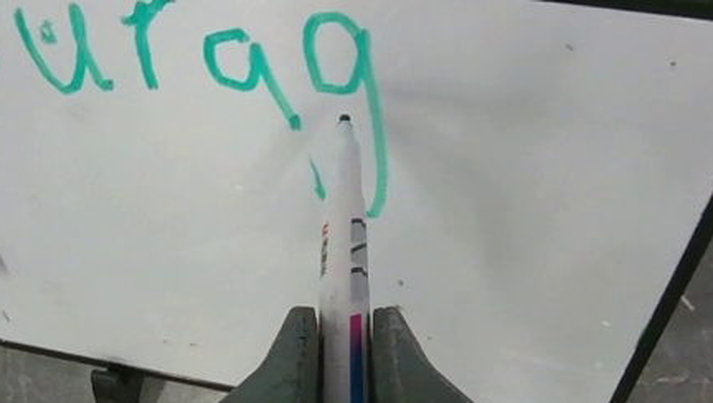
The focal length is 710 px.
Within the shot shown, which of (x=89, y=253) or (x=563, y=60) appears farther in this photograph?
(x=89, y=253)

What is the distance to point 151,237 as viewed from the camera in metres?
0.268

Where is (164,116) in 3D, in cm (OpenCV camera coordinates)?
(-6.1, -2.7, 22.8)

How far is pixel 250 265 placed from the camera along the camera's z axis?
268 millimetres

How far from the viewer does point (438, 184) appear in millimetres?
227

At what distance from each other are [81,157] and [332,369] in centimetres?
16.3

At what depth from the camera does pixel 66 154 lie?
0.248 m

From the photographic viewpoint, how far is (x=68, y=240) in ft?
0.915

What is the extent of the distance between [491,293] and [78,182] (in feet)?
0.502

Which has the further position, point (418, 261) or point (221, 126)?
point (418, 261)

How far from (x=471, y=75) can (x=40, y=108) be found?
0.141m

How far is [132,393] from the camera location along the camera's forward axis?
1.107ft

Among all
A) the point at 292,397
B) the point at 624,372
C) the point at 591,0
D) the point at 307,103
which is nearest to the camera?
the point at 292,397

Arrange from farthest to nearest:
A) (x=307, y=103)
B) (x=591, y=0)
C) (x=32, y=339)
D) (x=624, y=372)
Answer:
(x=32, y=339) > (x=624, y=372) > (x=307, y=103) > (x=591, y=0)

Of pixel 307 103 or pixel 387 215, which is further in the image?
pixel 387 215

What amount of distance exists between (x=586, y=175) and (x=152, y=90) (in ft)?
0.440

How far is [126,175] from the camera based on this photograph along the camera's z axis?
0.819ft

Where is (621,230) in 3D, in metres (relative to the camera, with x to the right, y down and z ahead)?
(0.083, 0.009, 0.222)

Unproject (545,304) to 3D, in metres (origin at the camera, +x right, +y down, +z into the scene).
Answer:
(0.067, 0.037, 0.251)

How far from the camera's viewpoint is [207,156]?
0.774 ft

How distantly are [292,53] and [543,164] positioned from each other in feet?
0.263

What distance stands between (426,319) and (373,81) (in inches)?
4.12

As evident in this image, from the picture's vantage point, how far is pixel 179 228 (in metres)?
0.263
